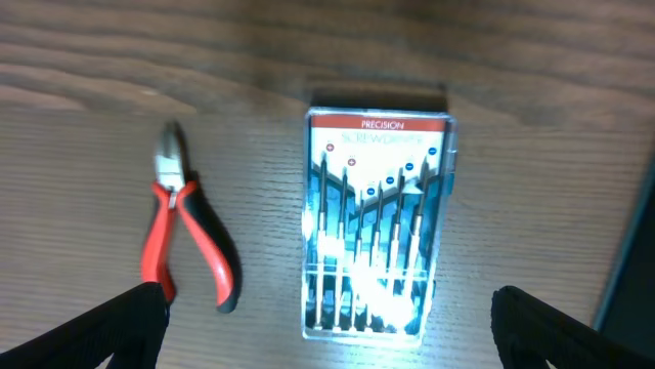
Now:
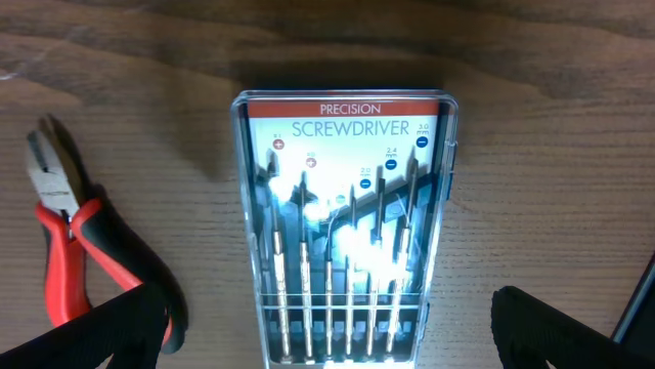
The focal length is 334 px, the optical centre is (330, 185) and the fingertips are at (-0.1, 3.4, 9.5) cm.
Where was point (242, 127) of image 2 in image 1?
[306, 133]
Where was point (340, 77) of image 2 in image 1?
[376, 102]
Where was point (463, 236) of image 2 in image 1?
[462, 228]
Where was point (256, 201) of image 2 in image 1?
[310, 188]
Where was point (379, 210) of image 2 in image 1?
[399, 201]
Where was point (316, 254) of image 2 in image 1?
[350, 233]
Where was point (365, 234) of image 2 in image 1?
[388, 218]
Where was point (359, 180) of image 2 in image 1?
[386, 177]
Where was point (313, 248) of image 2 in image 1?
[348, 227]
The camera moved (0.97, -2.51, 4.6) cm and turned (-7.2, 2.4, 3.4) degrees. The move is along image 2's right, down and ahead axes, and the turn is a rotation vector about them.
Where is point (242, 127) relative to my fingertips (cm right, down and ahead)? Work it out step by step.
Match in image 1: (306, 133)
Lens distortion: small
With the camera's turn undone = (306, 133) rotated by (7.2, -2.4, -3.4) degrees = (287, 91)
Disparity in x = 287 - 242 = 45 px
Pixels from centre = 287 - 330 = -43 px
Depth = (focal length * move right - pixels from centre * move ahead) / disparity = (334 * 0.97 - (-43) * 4.6) / 45 = (323.98 - (-197.8)) / 45 = 521.78 / 45 = 11.6 cm
Right of the camera = (x - centre x) * depth / focal length = (242 - 330) * 11.6 / 334 = -3.1 cm
Down from the camera = (y - centre y) * depth / focal length = (127 - 185) * 11.6 / 334 = -2.0 cm
Offset = (right, down, depth) - fingertips = (-3.1, -2.0, 11.6) - (-0.1, 3.4, 9.5) = (-3.0, -5.4, 2.1) cm
Between the fingers? no
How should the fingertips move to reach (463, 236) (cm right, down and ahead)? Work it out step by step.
Match in image 1: (462, 228)
Lens distortion: small
With the camera's turn undone = (462, 228) rotated by (7.2, -2.4, -3.4) degrees = (446, 178)
Disparity in y = 178 - 236 = -58 px
Pixels from centre = 178 - 185 = -7 px
Depth = (focal length * move down - pixels from centre * move ahead) / disparity = (334 * (-2.51) - (-7) * 4.6) / (-58) = (-838.34 - (-32.2)) / (-58) = -806.14 / (-58) = 13.9 cm
Right of the camera = (x - centre x) * depth / focal length = (463 - 330) * 13.9 / 334 = 5.5 cm
Down from the camera = (y - centre y) * depth / focal length = (236 - 185) * 13.9 / 334 = 2.1 cm
Offset = (right, down, depth) - fingertips = (5.5, 2.1, 13.9) - (-0.1, 3.4, 9.5) = (5.6, -1.3, 4.4) cm
Between the fingers? no
